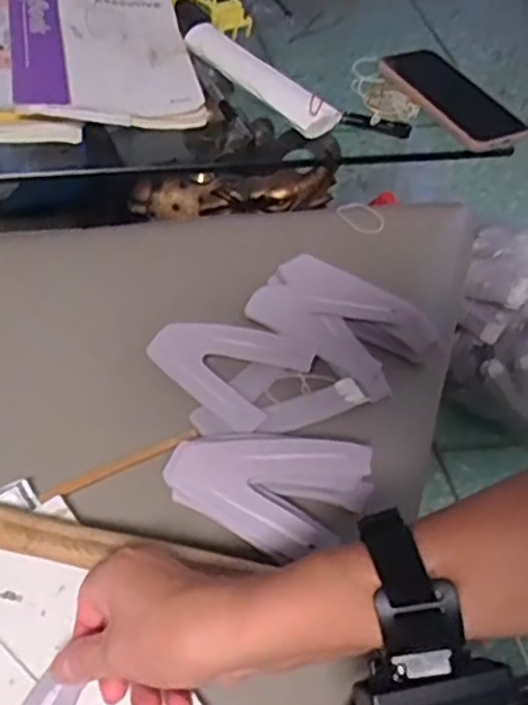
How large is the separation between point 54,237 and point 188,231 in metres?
0.123

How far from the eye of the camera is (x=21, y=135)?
636 mm

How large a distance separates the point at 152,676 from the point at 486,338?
675mm

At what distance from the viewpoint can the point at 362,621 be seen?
33.9 centimetres

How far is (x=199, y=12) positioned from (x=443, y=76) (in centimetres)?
26.6

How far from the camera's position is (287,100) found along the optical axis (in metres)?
0.681

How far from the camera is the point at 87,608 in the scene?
408 millimetres

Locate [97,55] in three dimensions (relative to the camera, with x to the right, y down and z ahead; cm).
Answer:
(-16.2, -29.0, 68.3)

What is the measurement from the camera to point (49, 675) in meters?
0.391

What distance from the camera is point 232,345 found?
1.782 ft

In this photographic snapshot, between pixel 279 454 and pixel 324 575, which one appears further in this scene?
pixel 279 454

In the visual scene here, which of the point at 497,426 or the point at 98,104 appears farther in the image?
the point at 497,426

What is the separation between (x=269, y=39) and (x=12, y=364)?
1.687 ft

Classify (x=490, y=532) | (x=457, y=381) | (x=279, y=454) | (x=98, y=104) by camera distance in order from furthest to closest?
1. (x=457, y=381)
2. (x=98, y=104)
3. (x=279, y=454)
4. (x=490, y=532)

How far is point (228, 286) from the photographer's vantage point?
0.673 metres

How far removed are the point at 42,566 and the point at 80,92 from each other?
0.418 m

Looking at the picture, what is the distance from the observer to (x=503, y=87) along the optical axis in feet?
5.701

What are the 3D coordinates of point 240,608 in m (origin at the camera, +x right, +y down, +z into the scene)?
(-0.012, 0.117, 0.342)

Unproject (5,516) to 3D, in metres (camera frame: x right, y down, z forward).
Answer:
(-0.158, 0.100, 0.435)

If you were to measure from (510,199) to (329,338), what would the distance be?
97.0cm

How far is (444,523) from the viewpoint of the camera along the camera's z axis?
13.67 inches

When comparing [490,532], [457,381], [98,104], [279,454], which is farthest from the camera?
[457,381]

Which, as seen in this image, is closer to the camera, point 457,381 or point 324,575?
point 324,575
